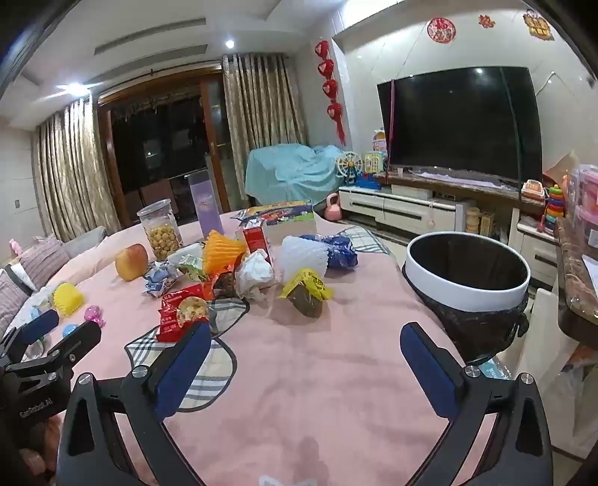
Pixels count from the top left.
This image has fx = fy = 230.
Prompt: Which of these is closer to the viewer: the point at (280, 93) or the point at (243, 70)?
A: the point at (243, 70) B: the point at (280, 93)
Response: A

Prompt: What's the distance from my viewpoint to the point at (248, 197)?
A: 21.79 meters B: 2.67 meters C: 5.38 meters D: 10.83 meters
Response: B

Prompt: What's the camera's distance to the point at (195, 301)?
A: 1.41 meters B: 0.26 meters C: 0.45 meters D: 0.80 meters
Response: B

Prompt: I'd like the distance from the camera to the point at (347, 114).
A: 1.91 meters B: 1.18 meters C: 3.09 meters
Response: A

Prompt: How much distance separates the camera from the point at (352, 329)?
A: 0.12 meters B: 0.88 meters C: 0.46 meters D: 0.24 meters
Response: D

